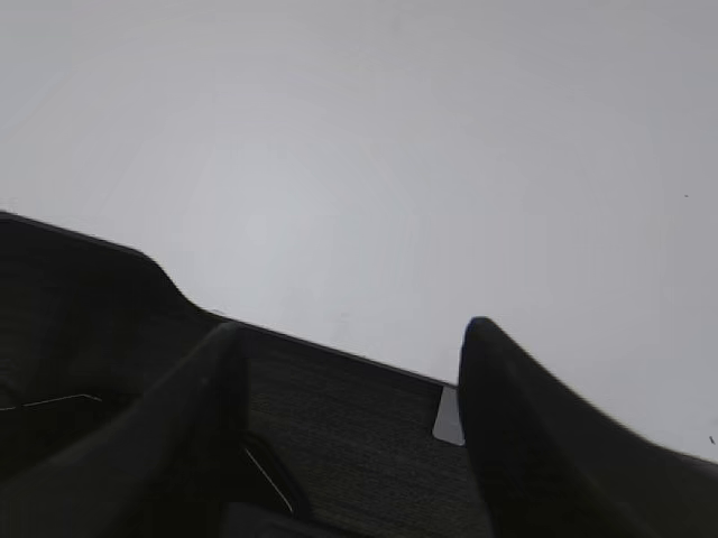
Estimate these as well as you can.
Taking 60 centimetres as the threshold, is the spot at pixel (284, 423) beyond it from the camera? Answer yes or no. yes
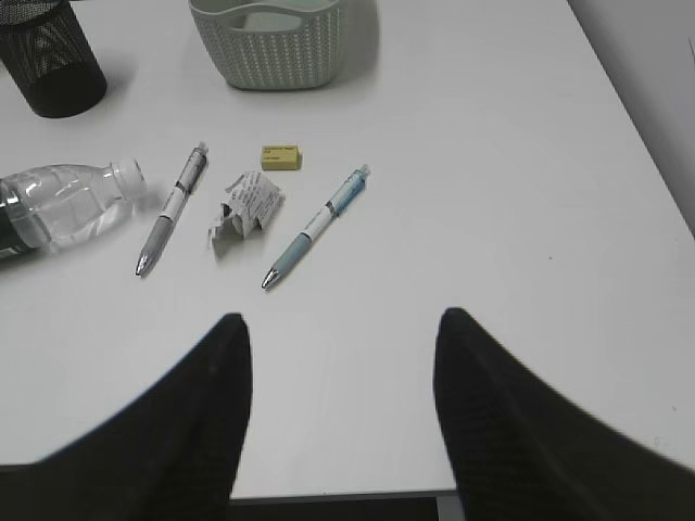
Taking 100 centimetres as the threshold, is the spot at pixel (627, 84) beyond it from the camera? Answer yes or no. no
